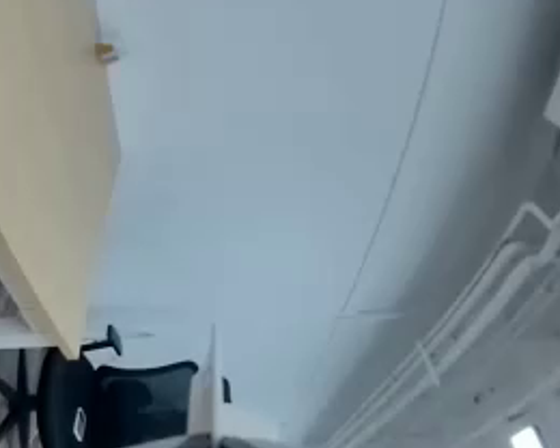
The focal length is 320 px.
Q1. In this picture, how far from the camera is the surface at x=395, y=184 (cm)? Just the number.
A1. 192.2

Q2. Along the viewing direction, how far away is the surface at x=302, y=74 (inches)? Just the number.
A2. 54.8

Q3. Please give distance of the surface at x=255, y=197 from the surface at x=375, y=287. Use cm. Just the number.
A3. 134.1

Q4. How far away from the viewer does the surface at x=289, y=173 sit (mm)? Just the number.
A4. 1670

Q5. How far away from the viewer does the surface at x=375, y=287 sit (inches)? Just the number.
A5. 98.8

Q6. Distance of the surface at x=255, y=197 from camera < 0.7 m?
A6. no

